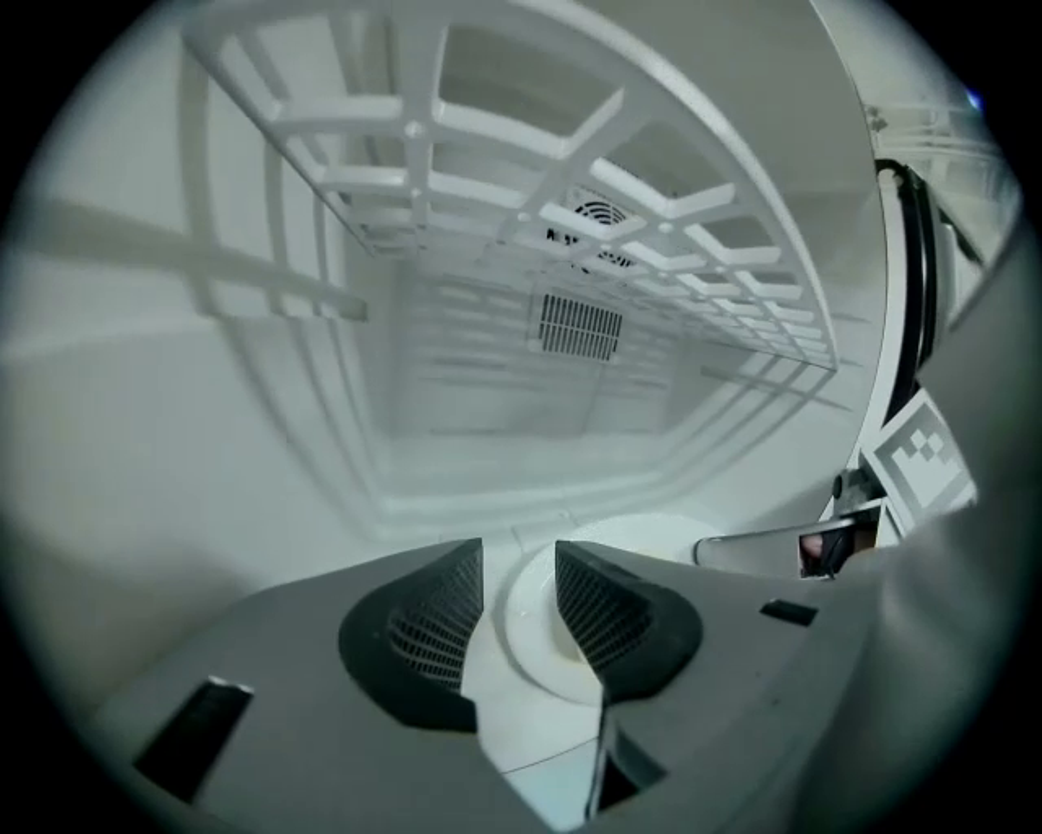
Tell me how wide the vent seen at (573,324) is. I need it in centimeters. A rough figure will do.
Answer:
5 centimeters
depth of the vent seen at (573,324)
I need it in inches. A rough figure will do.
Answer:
8 inches
